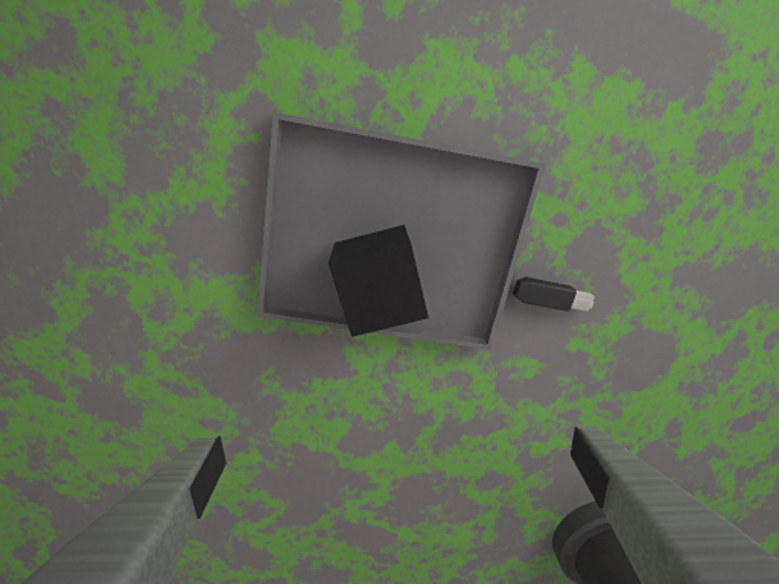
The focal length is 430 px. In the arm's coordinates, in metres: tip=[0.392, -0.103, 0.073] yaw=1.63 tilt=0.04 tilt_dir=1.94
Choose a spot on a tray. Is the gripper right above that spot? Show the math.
Tray: pixel (387, 190)
Where the gripper would land: (384, 292)
Gap right in the picture ≈ 0.006 m
Gap up in the picture ≈ 0.051 m
Picture right, in the arm's axes = (cos(yaw), sin(yaw)) = (cos(1.63), sin(1.63)) = (-0.059, 0.998)
Picture up, in the arm's axes = (-sin(yaw), cos(yaw)) = (-0.998, -0.059)
Move = gap right · picture right + gap up · picture up = 0.006 · (-0.059, 0.998) + 0.051 · (-0.998, -0.059) = (-0.051, 0.003) m
Target = tip + move = (0.392, -0.103) + (-0.051, 0.003) = (0.341, -0.100) m
Length of the move = √((-0.051)² + 0.003²) = 0.051 m
Lined up (within 0.02 m)? 0.051 ≥ 0.02, so no
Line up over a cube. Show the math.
Cube: pixel (378, 280)
Where the gripper would land: (384, 292)
Gap right in the picture ≈ -0.003 m
Gap up in the picture ≈ 0.007 m
Picture right, in the arm's axes = (cos(yaw), sin(yaw)) = (cos(1.63), sin(1.63)) = (-0.059, 0.998)
Picture up, in the arm's axes = (-sin(yaw), cos(yaw)) = (-0.998, -0.059)
Move = gap right · picture right + gap up · picture up = -0.003 · (-0.059, 0.998) + 0.007 · (-0.998, -0.059) = (-0.007, -0.003) m
Target = tip + move = (0.392, -0.103) + (-0.007, -0.003) = (0.385, -0.106) m
Length of the move = √((-0.007)² + (-0.003)²) = 0.008 m
Lined up before the move (within 0.02 m)? 0.008 < 0.02, so yes
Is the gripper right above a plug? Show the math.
Plug: pixel (551, 295)
Where the gripper would land: (384, 292)
Gap right in the picture ≈ 0.116 m
Gap up in the picture ≈ -0.023 m
Picture right, in the arm's axes = (cos(yaw), sin(yaw)) = (cos(1.63), sin(1.63)) = (-0.059, 0.998)
Picture up, in the arm's axes = (-sin(yaw), cos(yaw)) = (-0.998, -0.059)
Move = gap right · picture right + gap up · picture up = 0.116 · (-0.059, 0.998) + (-0.023) · (-0.998, -0.059) = (0.016, 0.117) m
Target = tip + move = (0.392, -0.103) + (0.016, 0.117) = (0.408, 0.014) m
Length of the move = √(0.016² + 0.117²) = 0.118 m
Lined up (within 0.02 m)? 0.118 ≥ 0.02, so no
